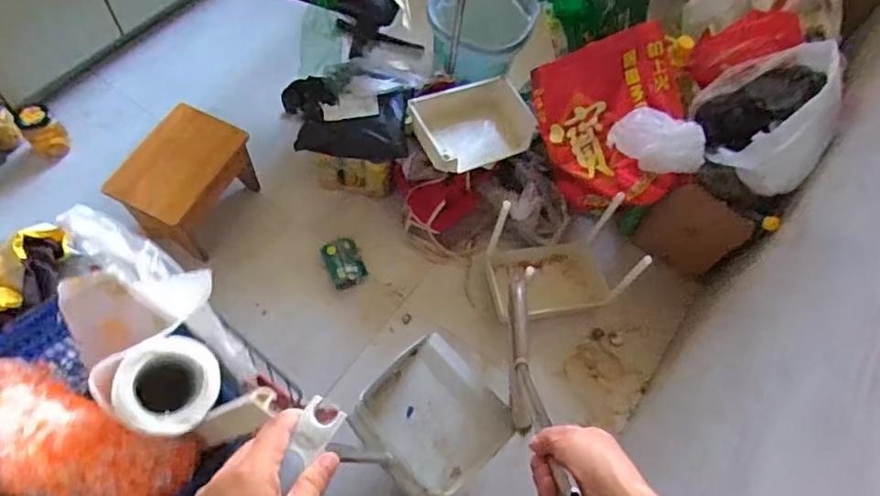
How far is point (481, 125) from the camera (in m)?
1.365
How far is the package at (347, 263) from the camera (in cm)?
143.6
